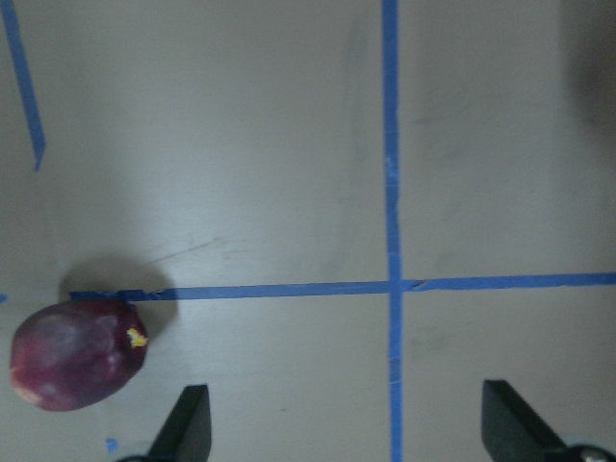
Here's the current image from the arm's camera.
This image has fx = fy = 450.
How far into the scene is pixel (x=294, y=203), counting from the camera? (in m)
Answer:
0.314
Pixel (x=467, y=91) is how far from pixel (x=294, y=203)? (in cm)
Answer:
13.5
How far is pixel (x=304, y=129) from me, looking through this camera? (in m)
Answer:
0.297
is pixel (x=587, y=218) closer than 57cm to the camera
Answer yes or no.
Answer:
Yes.
